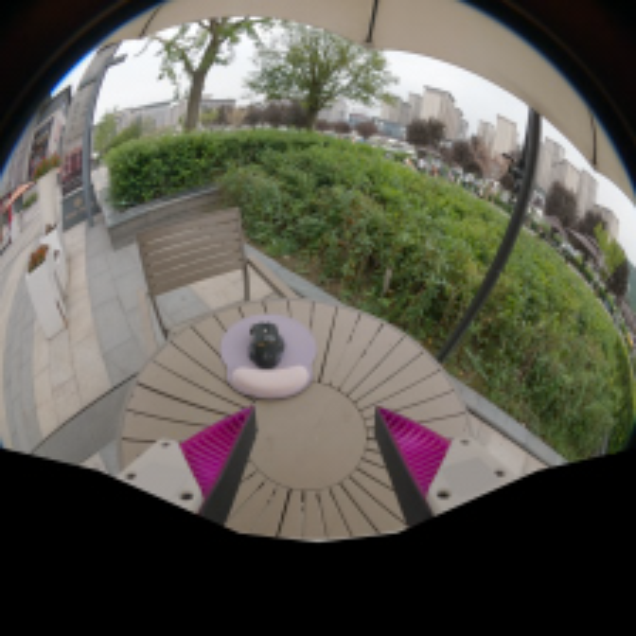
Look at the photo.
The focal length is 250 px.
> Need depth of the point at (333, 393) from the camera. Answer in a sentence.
Relative to the camera, the point at (333, 393) sits at a depth of 0.53 m.
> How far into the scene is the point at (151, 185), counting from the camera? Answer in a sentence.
The distance between the camera and the point at (151, 185) comes out to 2.28 m.
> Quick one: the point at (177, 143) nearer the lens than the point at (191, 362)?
no
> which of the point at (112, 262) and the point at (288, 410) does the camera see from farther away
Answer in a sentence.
Depth comparison of the point at (112, 262) and the point at (288, 410): the farther is the point at (112, 262).
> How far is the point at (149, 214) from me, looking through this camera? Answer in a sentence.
From the viewpoint of this photo, the point at (149, 214) is 2.27 m away.
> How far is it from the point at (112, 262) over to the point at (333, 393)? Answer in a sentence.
As the crow flies, the point at (112, 262) to the point at (333, 393) is 2.85 m.
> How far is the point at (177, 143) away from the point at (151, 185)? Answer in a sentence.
The estimated distance from the point at (151, 185) to the point at (177, 143) is 0.64 m.
